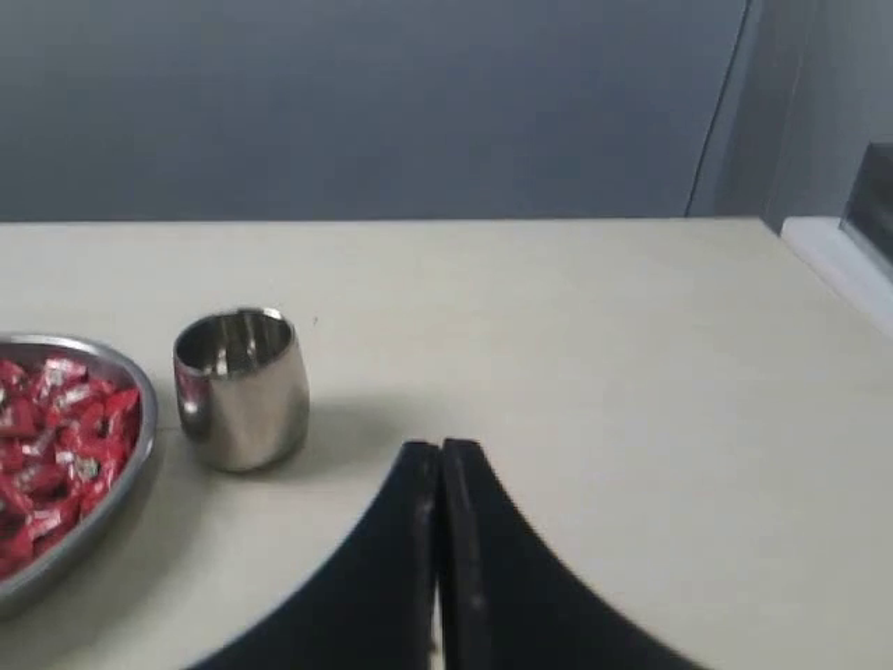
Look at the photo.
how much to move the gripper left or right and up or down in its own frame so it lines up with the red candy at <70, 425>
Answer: 0.215 metres to the left; 0.134 metres down.
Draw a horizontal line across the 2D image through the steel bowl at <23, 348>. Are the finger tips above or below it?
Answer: Below.
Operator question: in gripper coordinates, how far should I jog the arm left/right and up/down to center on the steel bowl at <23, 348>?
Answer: 0.274 metres to the left; 0.114 metres down.
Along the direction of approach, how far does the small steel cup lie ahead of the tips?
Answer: 0.227 metres.
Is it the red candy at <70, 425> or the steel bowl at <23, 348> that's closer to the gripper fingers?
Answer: The red candy.
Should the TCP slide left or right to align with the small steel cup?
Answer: Left.
